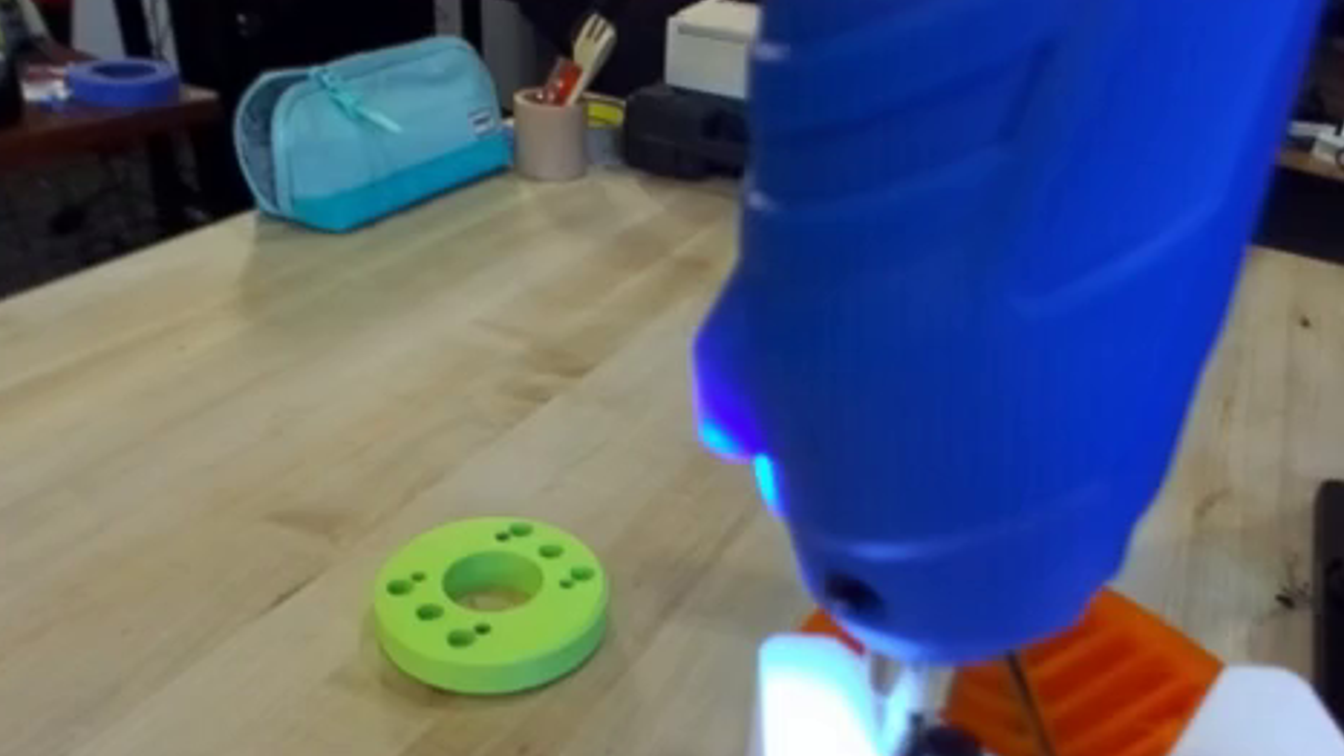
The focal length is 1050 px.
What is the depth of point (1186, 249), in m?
0.085
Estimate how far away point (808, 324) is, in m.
0.093
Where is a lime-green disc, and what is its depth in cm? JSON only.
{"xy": [494, 584], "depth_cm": 41.9}
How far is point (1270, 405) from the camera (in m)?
0.625
